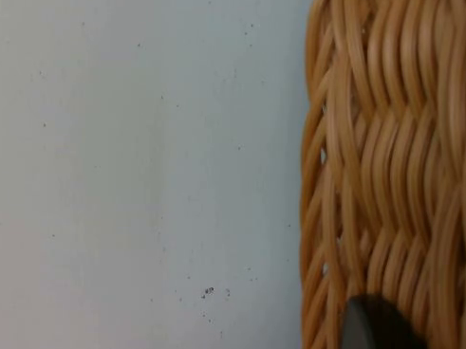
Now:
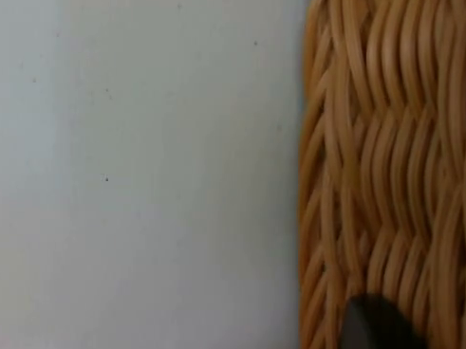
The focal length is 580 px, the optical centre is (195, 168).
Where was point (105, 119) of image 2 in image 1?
[39, 91]
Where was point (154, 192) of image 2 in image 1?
[74, 137]
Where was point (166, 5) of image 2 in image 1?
[75, 22]
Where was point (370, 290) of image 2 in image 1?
moved
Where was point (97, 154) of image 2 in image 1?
[34, 112]
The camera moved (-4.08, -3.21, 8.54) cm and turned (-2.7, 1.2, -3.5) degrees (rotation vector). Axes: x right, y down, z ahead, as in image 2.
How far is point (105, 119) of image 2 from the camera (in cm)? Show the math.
In image 1: (39, 91)
Lens distortion: small
Corrected for the turn = (39, 91) rotated by (2.7, -1.2, 3.5) degrees = (31, 53)
Parallax in x = 31 - 105 = -74 px
Pixels from centre = 31 - 195 = -164 px
Depth = (focal length * move right - pixels from centre * move ahead) / parallax = (580 * (-4.08) - (-164) * 8.54) / (-74) = (-2366.4 - (-1400.56)) / (-74) = -965.84 / (-74) = 13.1 cm
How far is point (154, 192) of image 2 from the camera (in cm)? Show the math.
In image 1: (74, 137)
Lens distortion: small
Corrected for the turn = (74, 137) rotated by (2.7, -1.2, 3.5) degrees = (64, 102)
Parallax in x = 64 - 154 = -90 px
Pixels from centre = 64 - 195 = -131 px
Depth = (focal length * move right - pixels from centre * move ahead) / parallax = (580 * (-4.08) - (-131) * 8.54) / (-90) = (-2366.4 - (-1118.74)) / (-90) = -1247.66 / (-90) = 13.9 cm
